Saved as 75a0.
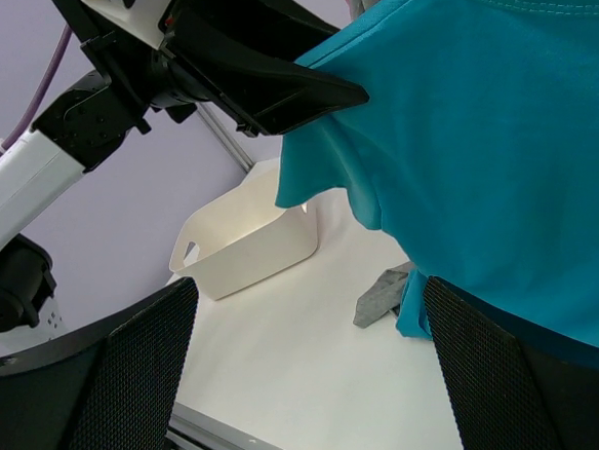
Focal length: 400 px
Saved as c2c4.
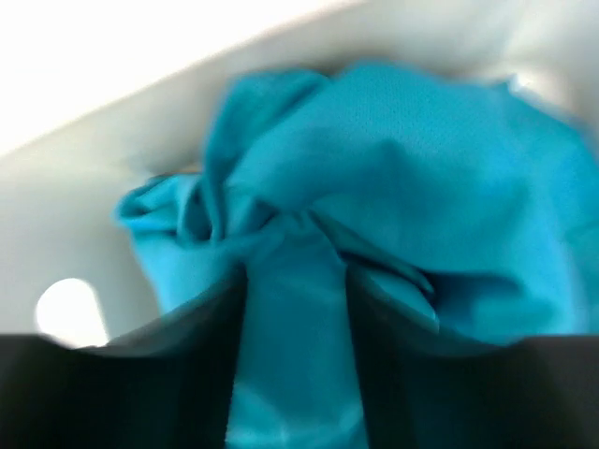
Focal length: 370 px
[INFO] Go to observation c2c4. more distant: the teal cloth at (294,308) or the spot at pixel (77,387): teal cloth at (294,308)
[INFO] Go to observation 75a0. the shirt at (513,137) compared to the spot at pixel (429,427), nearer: shirt at (513,137)
